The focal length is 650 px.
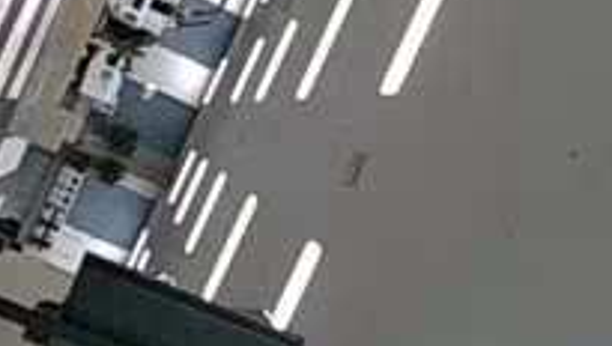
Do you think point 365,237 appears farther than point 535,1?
Yes

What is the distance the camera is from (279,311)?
4612 mm

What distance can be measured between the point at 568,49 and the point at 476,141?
58.2 centimetres

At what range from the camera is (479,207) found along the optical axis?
301.2cm

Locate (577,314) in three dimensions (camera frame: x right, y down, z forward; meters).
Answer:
(0.861, 0.459, 2.260)

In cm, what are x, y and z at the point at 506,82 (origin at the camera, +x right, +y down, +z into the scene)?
(92.8, -43.4, 325.2)

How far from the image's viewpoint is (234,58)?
39.288 ft

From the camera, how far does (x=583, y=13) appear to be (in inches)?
115.54

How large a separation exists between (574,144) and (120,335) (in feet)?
6.042

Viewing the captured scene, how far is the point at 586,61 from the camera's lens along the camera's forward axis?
9.137 feet

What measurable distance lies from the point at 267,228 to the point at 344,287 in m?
1.957

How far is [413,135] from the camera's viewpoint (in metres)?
3.913

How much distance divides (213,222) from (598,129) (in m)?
5.765

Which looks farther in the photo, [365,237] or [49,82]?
[49,82]

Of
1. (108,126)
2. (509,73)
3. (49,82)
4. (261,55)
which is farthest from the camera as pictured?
(108,126)

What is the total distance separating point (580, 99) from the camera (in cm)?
272.0

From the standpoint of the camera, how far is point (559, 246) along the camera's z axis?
2.471 m

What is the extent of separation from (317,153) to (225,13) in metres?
7.566

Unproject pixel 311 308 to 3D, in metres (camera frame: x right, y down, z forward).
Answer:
(0.021, 0.863, 4.178)

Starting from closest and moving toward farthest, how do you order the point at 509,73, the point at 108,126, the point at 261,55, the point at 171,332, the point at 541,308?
the point at 171,332, the point at 541,308, the point at 509,73, the point at 261,55, the point at 108,126

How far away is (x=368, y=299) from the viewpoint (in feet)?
11.656

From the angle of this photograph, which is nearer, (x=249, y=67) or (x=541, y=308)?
(x=541, y=308)

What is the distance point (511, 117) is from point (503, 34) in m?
0.610
